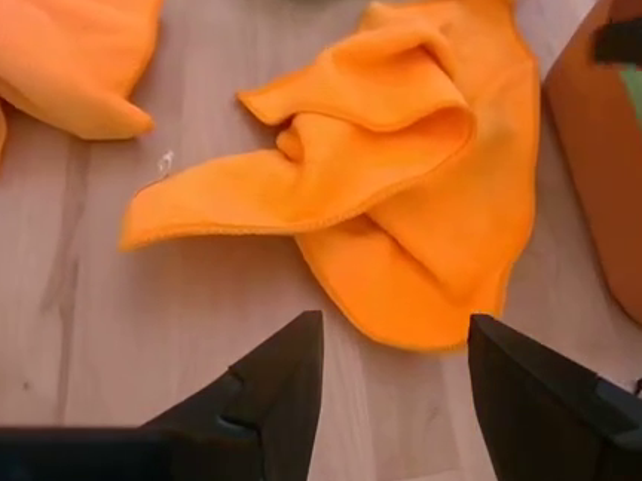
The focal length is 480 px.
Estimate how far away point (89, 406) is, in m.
0.20
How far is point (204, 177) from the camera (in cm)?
22.8
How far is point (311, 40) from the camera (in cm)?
33.7
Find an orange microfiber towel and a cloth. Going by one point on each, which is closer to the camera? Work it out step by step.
Orange microfiber towel: pixel (396, 178), depth ≈ 24.9 cm
Cloth: pixel (34, 40), depth ≈ 21.0 cm
Comparison: 21.0 < 24.9
Closer: cloth
